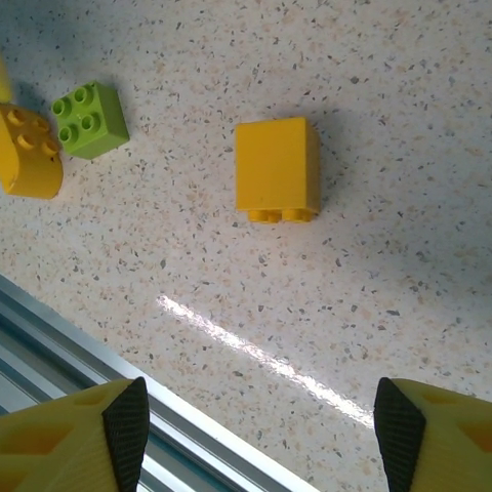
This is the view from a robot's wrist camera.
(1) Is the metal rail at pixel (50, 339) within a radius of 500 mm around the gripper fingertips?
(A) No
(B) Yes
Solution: B
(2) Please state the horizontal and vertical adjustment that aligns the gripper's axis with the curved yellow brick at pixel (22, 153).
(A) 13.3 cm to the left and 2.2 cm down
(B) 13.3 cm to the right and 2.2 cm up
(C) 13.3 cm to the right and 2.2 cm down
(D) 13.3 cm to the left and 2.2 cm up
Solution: D
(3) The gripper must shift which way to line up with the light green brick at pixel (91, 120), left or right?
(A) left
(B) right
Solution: A
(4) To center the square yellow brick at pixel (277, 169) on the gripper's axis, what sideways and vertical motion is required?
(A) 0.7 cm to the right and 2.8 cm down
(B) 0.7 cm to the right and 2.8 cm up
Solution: B
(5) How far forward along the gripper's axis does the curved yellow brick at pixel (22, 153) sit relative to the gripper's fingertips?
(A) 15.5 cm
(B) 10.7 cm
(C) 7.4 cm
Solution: A
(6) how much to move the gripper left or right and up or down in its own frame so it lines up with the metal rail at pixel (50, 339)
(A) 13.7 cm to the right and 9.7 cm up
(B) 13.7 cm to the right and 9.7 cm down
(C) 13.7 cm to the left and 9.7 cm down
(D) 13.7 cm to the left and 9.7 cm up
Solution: C
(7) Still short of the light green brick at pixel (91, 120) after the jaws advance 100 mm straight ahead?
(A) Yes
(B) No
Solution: A
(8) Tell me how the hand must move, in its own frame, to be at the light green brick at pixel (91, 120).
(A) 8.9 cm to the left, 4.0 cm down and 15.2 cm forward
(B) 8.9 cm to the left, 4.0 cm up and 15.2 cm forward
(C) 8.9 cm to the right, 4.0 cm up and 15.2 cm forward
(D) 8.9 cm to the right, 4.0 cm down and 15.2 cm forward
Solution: B
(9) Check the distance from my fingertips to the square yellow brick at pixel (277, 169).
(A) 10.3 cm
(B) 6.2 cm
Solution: A
